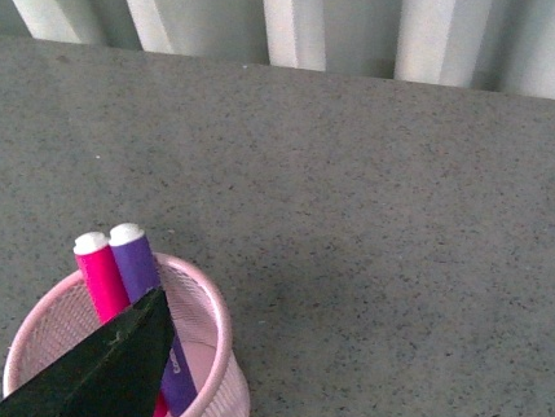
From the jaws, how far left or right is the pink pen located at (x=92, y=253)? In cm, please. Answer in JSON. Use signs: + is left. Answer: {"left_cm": 11}
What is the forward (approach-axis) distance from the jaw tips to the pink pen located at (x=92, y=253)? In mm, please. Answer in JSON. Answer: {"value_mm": 97}
